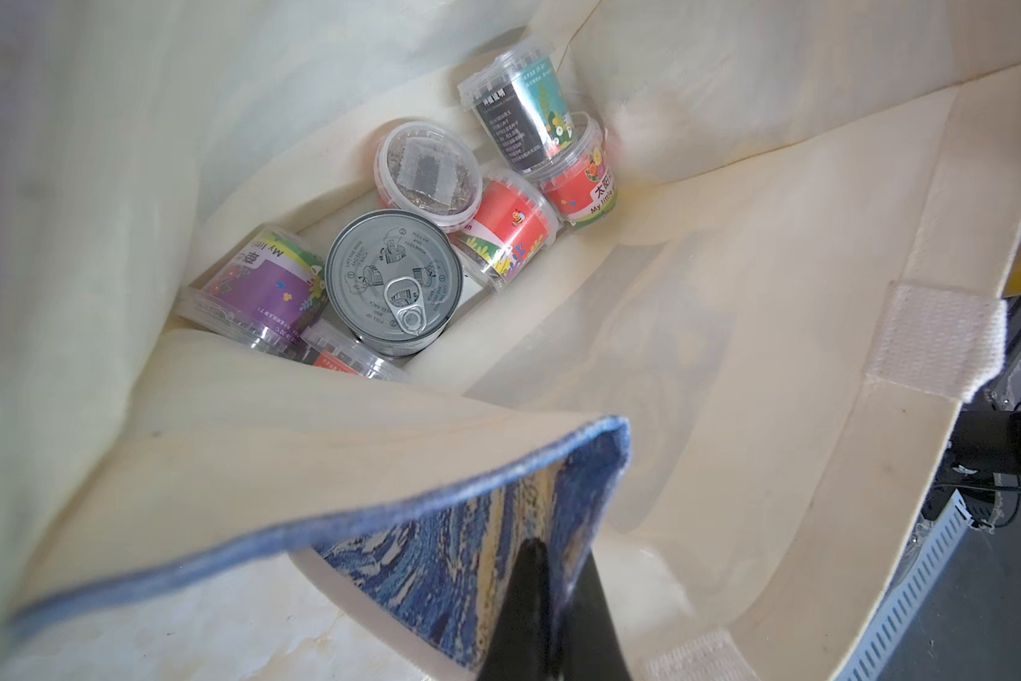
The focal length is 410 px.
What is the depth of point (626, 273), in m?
0.303
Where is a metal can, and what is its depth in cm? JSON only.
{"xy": [393, 267], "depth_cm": 22.8}
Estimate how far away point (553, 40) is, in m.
0.286
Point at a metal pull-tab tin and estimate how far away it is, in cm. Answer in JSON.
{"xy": [410, 313], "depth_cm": 23.0}
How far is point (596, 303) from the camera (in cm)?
30.9
